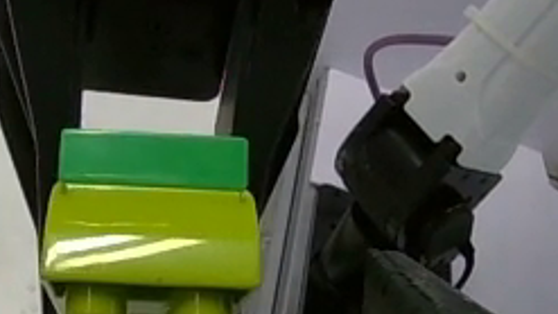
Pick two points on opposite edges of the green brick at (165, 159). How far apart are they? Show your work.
True size ≈ 3.1 cm
Endpoints: (62, 156), (247, 163)
Size in pixels = sqrt((247 - 62)^2 + (163 - 156)^2) = 185 px
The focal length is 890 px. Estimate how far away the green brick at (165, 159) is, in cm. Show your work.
Distance = focal length * true size / size in pixels = 890 * 3.1 / 185 = 14.9 cm
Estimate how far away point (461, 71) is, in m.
0.49
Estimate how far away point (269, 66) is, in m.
0.19
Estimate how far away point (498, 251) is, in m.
0.71
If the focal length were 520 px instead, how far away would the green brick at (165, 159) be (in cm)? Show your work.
Distance = focal length * true size / size in pixels = 520 * 3.1 / 185 = 8.7 cm
